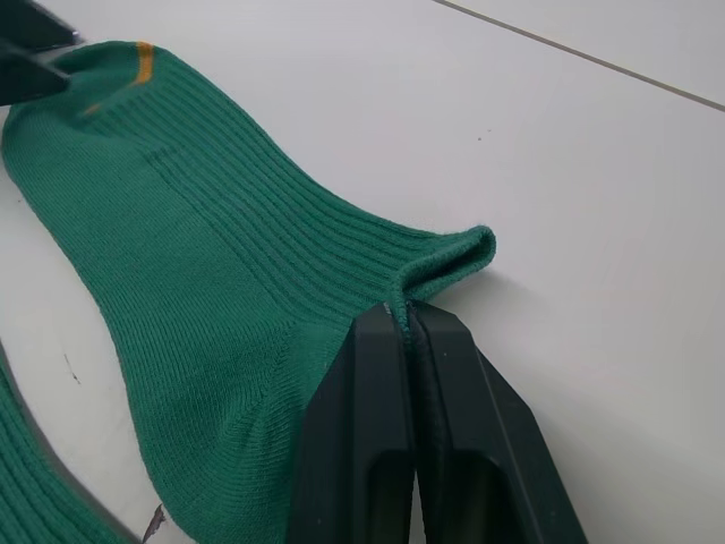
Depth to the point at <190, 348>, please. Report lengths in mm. 106 mm
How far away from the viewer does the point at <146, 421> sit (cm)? 9.4 cm
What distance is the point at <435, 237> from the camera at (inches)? 4.3 in
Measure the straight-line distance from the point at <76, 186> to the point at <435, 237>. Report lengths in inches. 5.0 in
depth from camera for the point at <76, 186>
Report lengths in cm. 15.2 cm
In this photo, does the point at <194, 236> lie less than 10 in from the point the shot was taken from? yes
